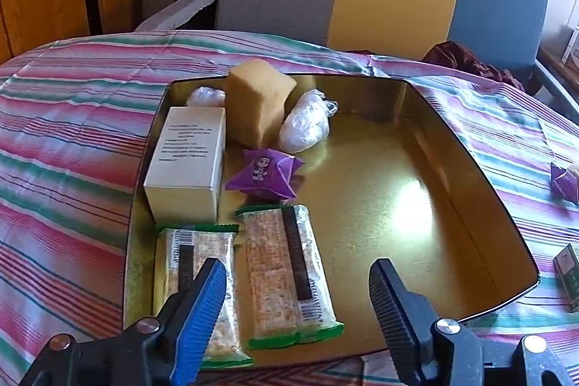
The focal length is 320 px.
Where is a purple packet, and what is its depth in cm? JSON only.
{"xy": [264, 175], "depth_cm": 25.1}
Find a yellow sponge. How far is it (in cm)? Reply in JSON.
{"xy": [259, 110], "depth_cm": 27.3}
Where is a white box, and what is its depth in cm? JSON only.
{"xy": [189, 161], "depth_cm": 22.2}
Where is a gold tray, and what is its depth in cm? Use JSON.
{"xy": [432, 222], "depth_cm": 27.3}
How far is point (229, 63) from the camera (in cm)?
45.0
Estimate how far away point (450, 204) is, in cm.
29.0
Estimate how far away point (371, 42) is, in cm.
91.5
